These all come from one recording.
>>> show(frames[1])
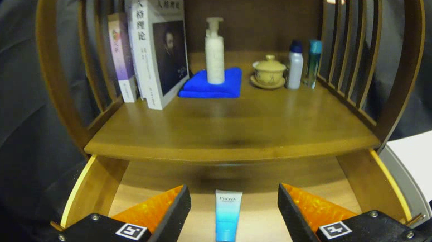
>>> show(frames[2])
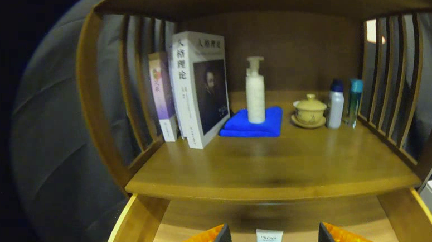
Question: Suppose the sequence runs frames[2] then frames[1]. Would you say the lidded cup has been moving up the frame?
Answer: yes

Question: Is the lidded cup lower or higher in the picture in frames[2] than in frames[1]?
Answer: lower

